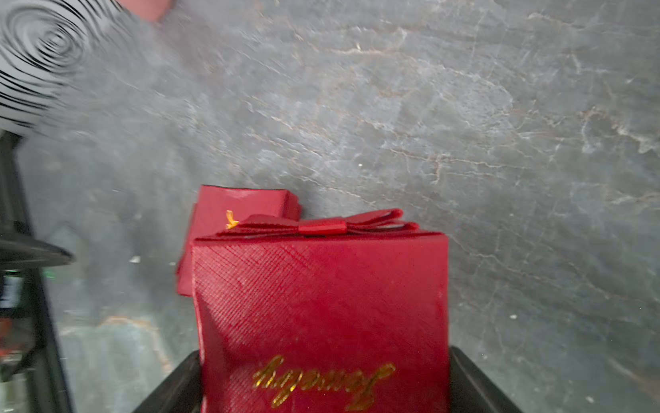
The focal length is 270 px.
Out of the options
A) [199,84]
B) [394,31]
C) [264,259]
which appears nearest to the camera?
[264,259]

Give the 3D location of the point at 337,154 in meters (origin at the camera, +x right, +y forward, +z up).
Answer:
(0.006, 0.227, 0.040)

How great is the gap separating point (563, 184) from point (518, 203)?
0.087 feet

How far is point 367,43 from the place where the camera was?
243 millimetres

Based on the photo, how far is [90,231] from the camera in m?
0.32

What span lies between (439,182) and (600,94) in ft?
0.35

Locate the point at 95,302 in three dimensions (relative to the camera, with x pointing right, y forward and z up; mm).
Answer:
(-260, 289, -99)

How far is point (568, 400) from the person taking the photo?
14.5 cm

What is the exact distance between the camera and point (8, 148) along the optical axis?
17.79 inches

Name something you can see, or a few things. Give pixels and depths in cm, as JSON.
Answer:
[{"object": "lid", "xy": [321, 303], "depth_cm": 7.9}]

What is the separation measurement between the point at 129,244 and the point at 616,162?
0.42m

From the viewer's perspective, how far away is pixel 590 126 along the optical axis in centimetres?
17.1

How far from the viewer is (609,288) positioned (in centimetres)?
15.0

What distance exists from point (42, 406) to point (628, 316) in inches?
20.00

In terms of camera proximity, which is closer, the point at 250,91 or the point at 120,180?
the point at 250,91

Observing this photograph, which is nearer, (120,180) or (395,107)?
(395,107)

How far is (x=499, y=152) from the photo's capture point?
0.607 ft

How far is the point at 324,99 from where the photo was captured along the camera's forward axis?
24.5 cm
